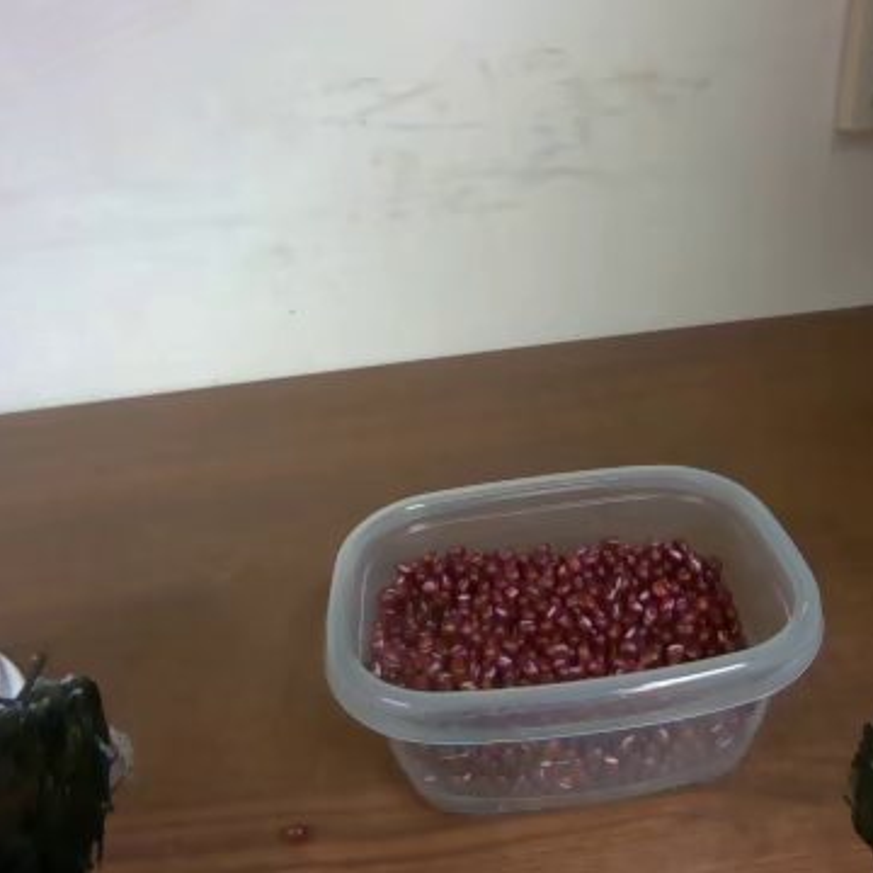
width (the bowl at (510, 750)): 15.4 cm
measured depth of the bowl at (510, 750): 24.1 cm
